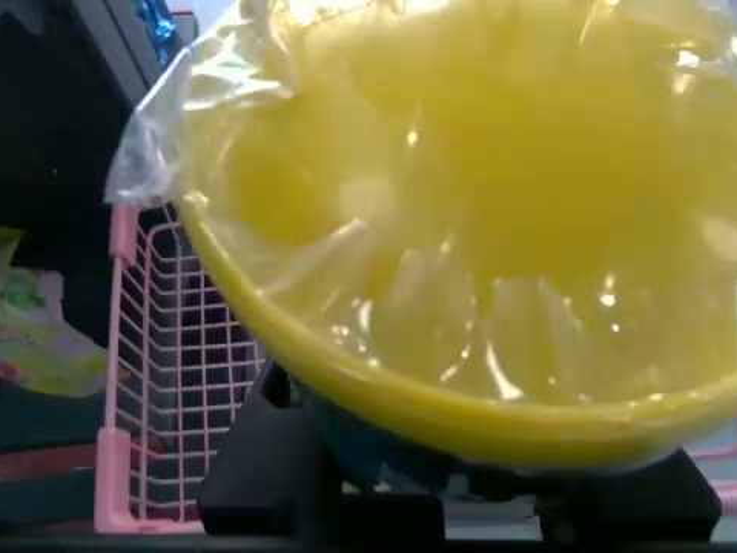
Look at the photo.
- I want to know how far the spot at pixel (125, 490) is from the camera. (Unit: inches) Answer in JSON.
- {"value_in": 14.4}
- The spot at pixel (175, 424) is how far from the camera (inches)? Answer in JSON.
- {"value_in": 18.8}
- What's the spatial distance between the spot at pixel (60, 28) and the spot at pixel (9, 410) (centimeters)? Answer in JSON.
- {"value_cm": 42.4}
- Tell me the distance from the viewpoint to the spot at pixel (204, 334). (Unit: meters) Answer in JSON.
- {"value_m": 0.522}
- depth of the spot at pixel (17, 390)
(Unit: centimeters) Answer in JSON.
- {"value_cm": 59.6}
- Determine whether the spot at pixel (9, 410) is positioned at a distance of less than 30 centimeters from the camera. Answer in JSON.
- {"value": false}
